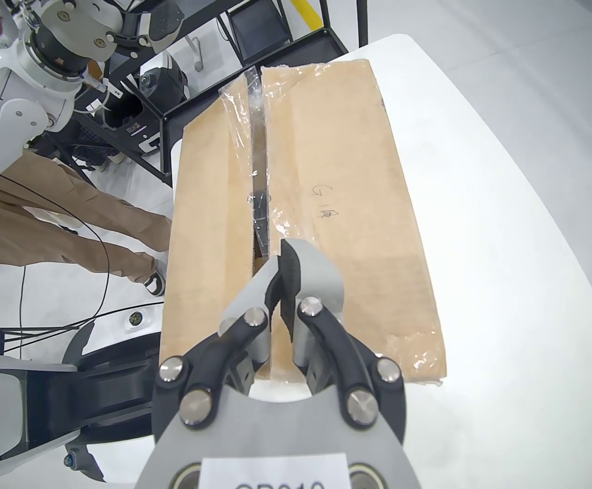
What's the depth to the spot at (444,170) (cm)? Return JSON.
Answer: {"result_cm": 33.4}
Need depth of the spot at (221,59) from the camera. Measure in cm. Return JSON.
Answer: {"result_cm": 145.9}
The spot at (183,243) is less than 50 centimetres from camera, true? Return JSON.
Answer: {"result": true}
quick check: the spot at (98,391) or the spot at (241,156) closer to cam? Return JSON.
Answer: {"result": "spot at (241,156)"}
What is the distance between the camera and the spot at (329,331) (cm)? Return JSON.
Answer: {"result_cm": 7.2}
